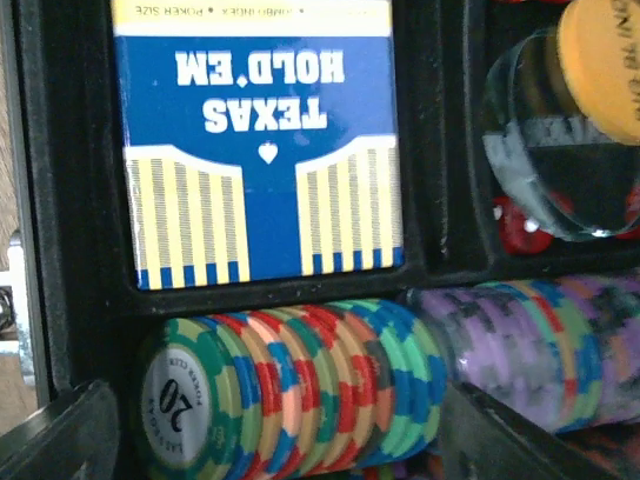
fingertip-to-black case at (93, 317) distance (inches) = 1.7
